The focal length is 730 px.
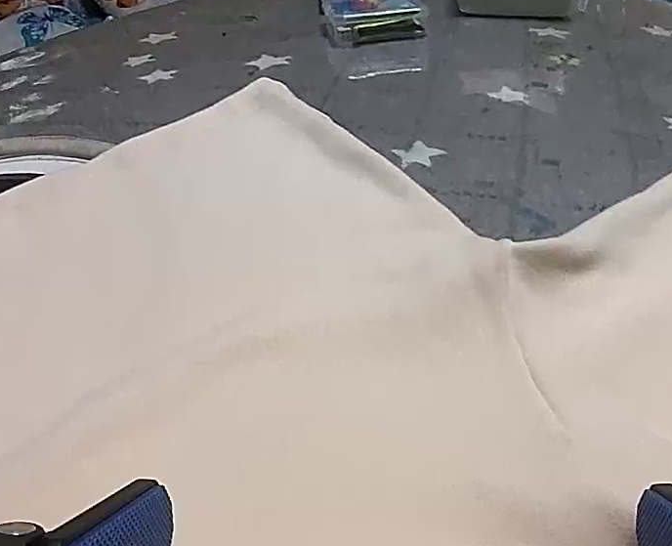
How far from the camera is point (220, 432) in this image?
193 mm

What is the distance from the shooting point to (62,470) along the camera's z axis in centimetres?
19.0

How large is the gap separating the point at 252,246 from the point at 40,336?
8.6cm

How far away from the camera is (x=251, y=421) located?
7.67 inches

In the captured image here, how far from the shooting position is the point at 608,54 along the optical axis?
0.439 meters

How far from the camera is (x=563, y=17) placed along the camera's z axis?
0.507m

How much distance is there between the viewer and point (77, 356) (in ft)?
0.769

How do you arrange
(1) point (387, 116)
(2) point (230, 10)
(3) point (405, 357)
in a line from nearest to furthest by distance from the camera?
1. (3) point (405, 357)
2. (1) point (387, 116)
3. (2) point (230, 10)

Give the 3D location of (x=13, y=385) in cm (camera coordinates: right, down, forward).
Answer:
(-10.9, 3.6, 22.5)

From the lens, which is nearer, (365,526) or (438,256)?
(365,526)

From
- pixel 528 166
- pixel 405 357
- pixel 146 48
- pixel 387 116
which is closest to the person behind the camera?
pixel 405 357

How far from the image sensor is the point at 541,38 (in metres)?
0.464

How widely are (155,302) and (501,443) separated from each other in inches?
5.32

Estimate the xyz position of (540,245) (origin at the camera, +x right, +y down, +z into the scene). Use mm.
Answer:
(67, -9, 234)

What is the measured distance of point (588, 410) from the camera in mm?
188

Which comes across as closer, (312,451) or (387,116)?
(312,451)

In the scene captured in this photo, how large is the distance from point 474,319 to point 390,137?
15.6 centimetres

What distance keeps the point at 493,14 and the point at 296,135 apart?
25.1 cm

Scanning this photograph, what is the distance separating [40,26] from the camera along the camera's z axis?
1600 mm

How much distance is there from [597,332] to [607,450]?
0.164 feet

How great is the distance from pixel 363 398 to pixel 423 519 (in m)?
0.040

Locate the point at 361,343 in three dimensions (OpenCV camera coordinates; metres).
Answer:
(0.008, 0.021, 0.217)

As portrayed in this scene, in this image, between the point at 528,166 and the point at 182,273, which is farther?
the point at 528,166
